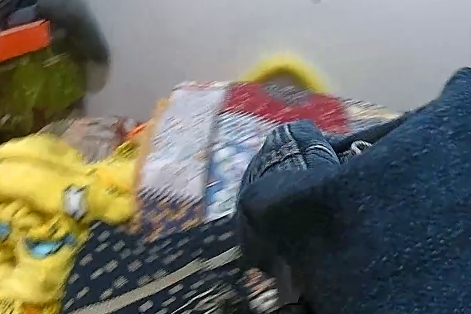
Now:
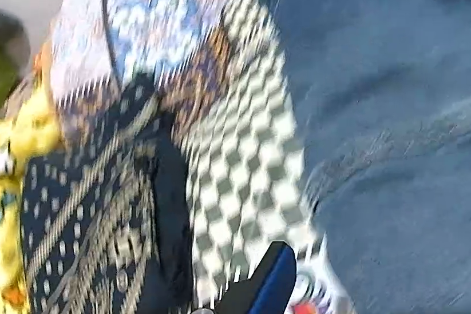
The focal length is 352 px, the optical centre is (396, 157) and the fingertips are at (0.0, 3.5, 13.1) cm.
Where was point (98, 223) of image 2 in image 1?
out of view
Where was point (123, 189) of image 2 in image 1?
out of view
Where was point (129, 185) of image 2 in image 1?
out of view
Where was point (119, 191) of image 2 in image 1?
[195, 313]
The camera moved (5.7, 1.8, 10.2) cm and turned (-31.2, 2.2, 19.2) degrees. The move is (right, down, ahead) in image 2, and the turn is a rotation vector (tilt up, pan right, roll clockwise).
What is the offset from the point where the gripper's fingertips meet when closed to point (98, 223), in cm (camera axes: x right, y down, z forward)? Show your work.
Match in image 1: out of view, so can't triangulate
Depth ≈ 21.0 cm
Right of the camera ≈ -24.9 cm
Down from the camera ≈ 5.5 cm
From the fingertips = (right, down, depth) - fingertips = (-24.9, 5.5, 21.0) - (0.0, 3.5, 13.1) = (-24.9, 2.0, 7.9) cm
Between the fingers? no
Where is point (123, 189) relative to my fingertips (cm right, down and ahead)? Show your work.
Match in image 1: out of view, so can't triangulate
Depth ≈ 22.4 cm
Right of the camera ≈ -22.4 cm
Down from the camera ≈ 2.6 cm
From the fingertips = (right, down, depth) - fingertips = (-22.4, 2.6, 22.4) - (0.0, 3.5, 13.1) = (-22.4, -0.9, 9.3) cm
Between the fingers? no
